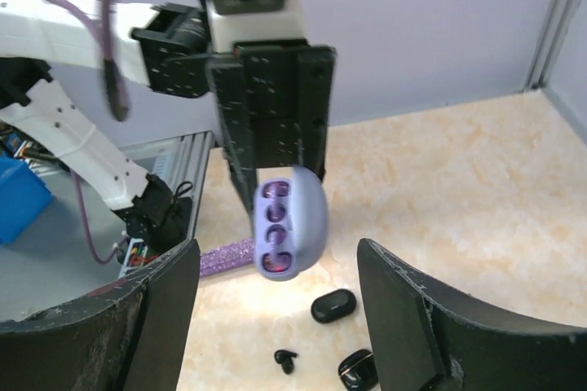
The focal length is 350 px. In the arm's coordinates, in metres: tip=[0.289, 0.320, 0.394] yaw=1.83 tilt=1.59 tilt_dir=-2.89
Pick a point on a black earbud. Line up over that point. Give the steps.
Black earbud: pixel (284, 356)
Where the gripper would land: below the image
Gap right in the image ≈ -0.063 m
Gap up in the image ≈ 0.071 m
Image right, in the arm's axes = (cos(yaw), sin(yaw)) = (cos(1.83), sin(1.83)) = (-0.256, 0.967)
Image up, in the arm's axes = (-sin(yaw), cos(yaw)) = (-0.967, -0.256)
Move = gap right × image right + gap up × image up = -0.063 × (-0.256, 0.967) + 0.071 × (-0.967, -0.256) = (-0.053, -0.079) m
Target = tip + move = (0.289, 0.320) + (-0.053, -0.079) = (0.236, 0.241) m
Distance to move = √((-0.053)² + (-0.079)²) = 0.095 m
Lined up before moving (within 0.02 m)? 0.095 ≥ 0.02, so no
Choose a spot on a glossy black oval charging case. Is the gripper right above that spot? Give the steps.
Glossy black oval charging case: pixel (334, 305)
Where the gripper would land: below the image
Gap right in the image ≈ 0.011 m
Gap up in the image ≈ 0.128 m
Image right, in the arm's axes = (cos(yaw), sin(yaw)) = (cos(1.83), sin(1.83)) = (-0.256, 0.967)
Image up, in the arm's axes = (-sin(yaw), cos(yaw)) = (-0.967, -0.256)
Move = gap right × image right + gap up × image up = 0.011 × (-0.256, 0.967) + 0.128 × (-0.967, -0.256) = (-0.127, -0.022) m
Target = tip + move = (0.289, 0.320) + (-0.127, -0.022) = (0.162, 0.298) m
Distance to move = √((-0.127)² + (-0.022)²) = 0.129 m
Lined up (within 0.02 m)? 0.129 ≥ 0.02, so no
